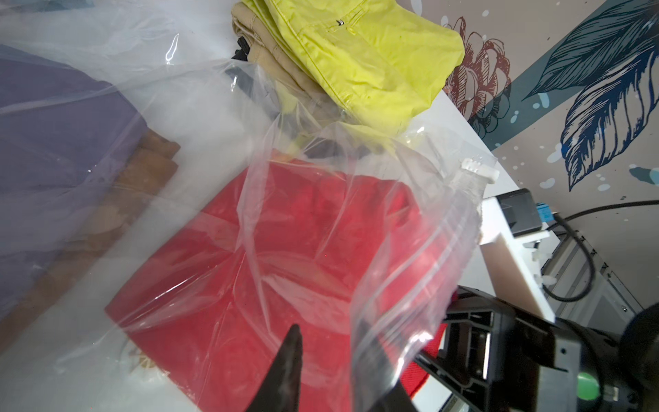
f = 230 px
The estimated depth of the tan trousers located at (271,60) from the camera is 32.5 cm.
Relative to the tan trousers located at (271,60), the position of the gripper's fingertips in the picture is lower.
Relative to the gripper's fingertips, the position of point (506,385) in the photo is lower.
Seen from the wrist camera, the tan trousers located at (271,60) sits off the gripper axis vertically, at 10.6 cm up.
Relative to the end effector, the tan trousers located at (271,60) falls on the left.
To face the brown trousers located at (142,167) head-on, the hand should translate 21.3 cm to the left and 0.0 cm up.
